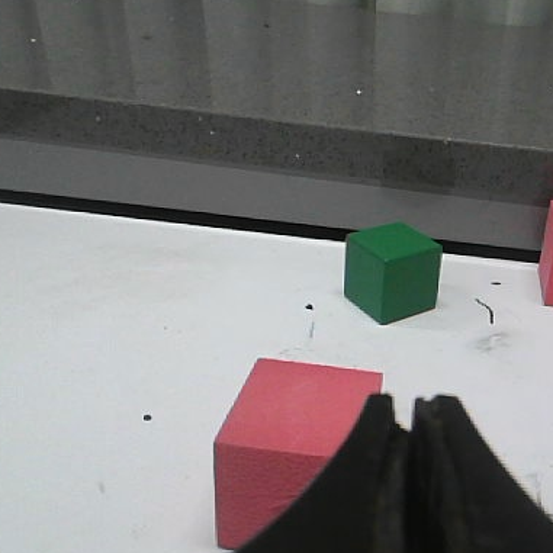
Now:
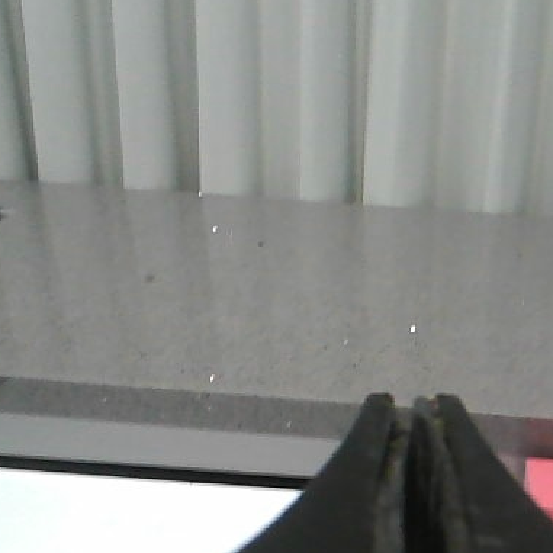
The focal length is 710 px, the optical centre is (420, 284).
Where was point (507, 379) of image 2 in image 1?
[533, 128]
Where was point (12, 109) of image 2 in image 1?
out of view
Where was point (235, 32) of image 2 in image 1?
out of view
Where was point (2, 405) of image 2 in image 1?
out of view
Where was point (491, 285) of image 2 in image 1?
[514, 69]
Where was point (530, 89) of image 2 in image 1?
out of view
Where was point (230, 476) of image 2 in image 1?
[232, 217]
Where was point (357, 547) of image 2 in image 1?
on the gripper
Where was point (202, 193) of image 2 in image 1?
out of view
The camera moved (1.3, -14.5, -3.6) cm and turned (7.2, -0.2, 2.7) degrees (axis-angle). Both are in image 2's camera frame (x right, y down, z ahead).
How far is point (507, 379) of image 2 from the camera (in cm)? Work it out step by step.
In image 1: (533, 128)
Lens distortion: small
With the camera's turn undone = (533, 128) rotated by (-7.2, 0.2, -2.7) degrees = (528, 214)
Parallax in y = 214 − 379 = -165 px
Pixels from centre = 214 − 284 = -70 px
Depth = (focal length × move down − pixels from centre × move ahead) / parallax = (710 × (-14.5) − (-70) × (-3.6)) / (-165) = (-10295 − 252) / (-165) = -10547 / (-165) = 63.9 cm
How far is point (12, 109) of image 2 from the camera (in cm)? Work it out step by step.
In image 1: out of view, so can't triangulate
Estimated depth ≈ 121.1 cm
